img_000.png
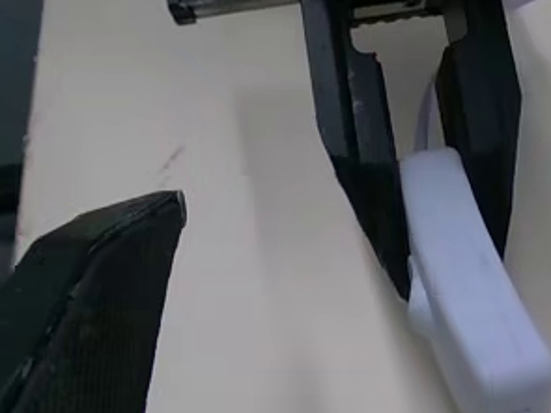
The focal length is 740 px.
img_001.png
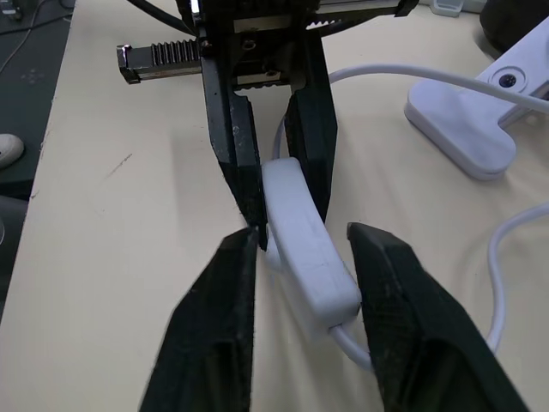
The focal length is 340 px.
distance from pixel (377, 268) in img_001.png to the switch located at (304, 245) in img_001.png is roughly 2.3 centimeters
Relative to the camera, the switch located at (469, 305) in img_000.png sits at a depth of 12.2 centimeters.
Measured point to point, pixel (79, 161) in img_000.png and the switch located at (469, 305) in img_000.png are 15.2 centimeters apart.
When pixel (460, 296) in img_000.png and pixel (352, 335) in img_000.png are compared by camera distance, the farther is pixel (352, 335) in img_000.png.
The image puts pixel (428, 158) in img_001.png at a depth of 21.3 centimeters.
